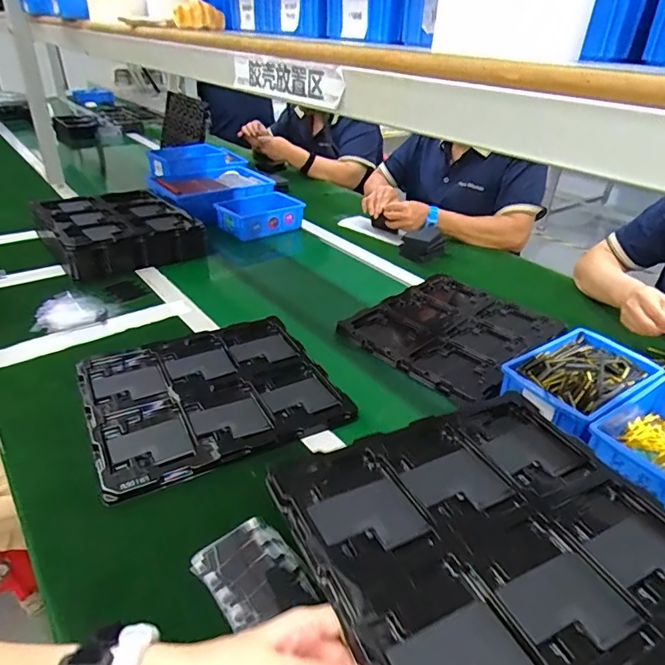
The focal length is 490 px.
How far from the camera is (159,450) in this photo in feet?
1.97

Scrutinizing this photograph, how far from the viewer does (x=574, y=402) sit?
0.65 metres

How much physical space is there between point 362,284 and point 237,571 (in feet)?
3.35

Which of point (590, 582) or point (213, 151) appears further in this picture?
point (213, 151)

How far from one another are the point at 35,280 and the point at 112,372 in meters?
0.38

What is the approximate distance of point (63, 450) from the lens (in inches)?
23.08

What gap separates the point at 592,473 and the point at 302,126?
168.8cm

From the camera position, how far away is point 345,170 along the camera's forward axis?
1.71 m

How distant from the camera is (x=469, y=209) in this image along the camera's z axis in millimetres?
1357

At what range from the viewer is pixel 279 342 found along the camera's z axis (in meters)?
0.80

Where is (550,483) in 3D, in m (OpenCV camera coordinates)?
(0.215, 0.149, 0.482)

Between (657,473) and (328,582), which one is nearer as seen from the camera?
(328,582)

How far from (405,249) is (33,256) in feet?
2.74

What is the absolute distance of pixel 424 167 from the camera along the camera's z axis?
1467 millimetres

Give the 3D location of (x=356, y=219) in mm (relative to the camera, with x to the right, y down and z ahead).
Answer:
(65, -310, 1337)

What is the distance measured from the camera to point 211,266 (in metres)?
1.07

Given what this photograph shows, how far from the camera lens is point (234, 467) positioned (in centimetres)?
58.2

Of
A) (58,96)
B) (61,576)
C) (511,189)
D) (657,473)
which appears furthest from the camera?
(58,96)

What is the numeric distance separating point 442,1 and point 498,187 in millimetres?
974

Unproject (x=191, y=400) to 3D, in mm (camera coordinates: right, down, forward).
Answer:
(-195, 95, 677)

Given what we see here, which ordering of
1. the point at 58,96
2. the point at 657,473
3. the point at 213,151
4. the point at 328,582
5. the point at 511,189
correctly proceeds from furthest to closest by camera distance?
the point at 58,96 → the point at 213,151 → the point at 511,189 → the point at 657,473 → the point at 328,582

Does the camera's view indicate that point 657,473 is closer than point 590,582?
No

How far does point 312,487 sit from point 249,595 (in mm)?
116
